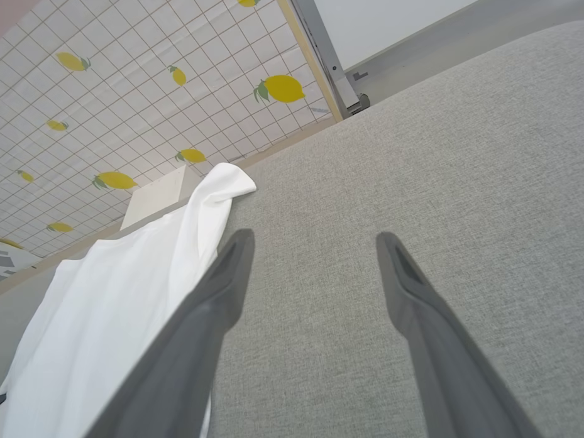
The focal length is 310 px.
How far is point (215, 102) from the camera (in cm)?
76.5
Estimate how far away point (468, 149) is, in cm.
23.7
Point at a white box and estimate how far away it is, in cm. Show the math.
Position in the image: (156, 196)
Endpoints: (126, 212), (199, 175)
Size in the image = √((199 - 126)² + (212 - 175)²) = 82 px
Real size ≈ 23.7 cm
Depth = focal length · real size / size in the image = 310 · 23.7 / 82 = 89.6 cm
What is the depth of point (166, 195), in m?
0.847
